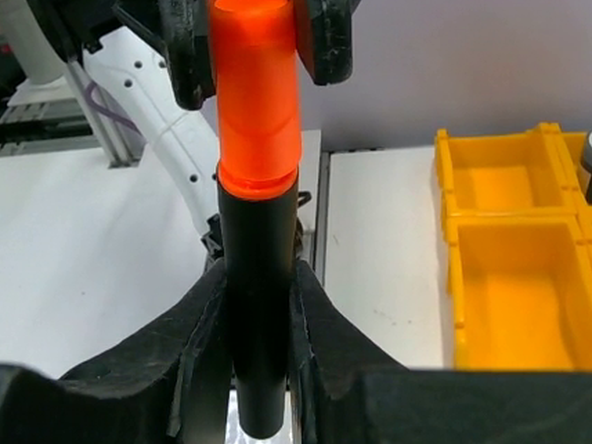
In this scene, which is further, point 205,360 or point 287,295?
point 287,295

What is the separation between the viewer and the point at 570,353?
50.2 centimetres

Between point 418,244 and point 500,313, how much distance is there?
4.70 inches

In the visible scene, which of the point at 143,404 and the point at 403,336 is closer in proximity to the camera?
the point at 143,404

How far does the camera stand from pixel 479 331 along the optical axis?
1.757 ft

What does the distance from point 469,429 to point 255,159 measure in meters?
0.075

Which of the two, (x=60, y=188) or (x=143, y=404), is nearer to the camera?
(x=143, y=404)

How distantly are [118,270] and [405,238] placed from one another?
0.349 metres

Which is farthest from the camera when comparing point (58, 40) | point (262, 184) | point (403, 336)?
point (403, 336)

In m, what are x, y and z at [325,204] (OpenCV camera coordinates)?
(0.037, -0.023, 0.689)

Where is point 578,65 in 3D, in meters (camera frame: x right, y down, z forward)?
(0.354, -0.196, 0.677)

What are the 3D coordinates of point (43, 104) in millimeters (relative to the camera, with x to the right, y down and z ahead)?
(-465, -216, 977)

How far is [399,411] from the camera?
0.110ft

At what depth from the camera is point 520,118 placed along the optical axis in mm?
737

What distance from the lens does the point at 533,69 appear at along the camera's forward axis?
2.245 ft

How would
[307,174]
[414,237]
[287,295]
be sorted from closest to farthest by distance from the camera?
1. [287,295]
2. [414,237]
3. [307,174]

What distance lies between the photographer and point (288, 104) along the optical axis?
9.8 cm

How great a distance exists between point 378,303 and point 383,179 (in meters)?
0.191

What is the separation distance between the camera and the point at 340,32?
8.1 cm

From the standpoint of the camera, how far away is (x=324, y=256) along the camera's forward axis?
63.2 cm

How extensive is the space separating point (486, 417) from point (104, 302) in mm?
649

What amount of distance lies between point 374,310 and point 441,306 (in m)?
0.069

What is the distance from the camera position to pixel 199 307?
10.5 centimetres
